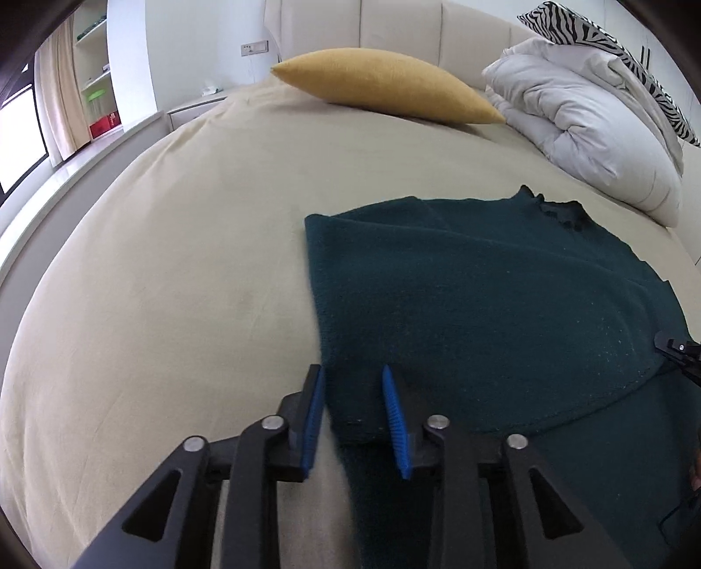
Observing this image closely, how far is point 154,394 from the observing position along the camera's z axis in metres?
0.099

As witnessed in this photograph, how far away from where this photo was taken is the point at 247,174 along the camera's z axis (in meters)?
0.221

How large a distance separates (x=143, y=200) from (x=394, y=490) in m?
0.309

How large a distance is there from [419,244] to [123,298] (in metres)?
0.196

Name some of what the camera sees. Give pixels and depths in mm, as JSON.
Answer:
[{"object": "beige bed", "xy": [166, 271], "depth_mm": 145}]

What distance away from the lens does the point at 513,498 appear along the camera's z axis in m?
0.043

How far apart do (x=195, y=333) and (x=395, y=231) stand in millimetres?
131

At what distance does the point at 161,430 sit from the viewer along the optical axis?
8.9cm

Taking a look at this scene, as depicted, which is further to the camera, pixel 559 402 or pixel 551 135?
pixel 551 135

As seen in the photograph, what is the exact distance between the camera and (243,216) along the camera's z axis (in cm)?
18.1

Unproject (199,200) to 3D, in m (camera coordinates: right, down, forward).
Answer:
(-0.131, -0.089, 0.194)

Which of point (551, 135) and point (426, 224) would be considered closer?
point (426, 224)

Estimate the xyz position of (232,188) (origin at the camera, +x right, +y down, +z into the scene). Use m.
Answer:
(-0.104, -0.101, 0.205)

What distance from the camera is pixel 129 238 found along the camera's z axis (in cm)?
16.3

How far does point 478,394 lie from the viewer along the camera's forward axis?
10.6 centimetres

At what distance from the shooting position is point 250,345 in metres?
0.121

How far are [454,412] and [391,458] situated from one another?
33mm

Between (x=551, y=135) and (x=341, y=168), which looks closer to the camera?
(x=341, y=168)
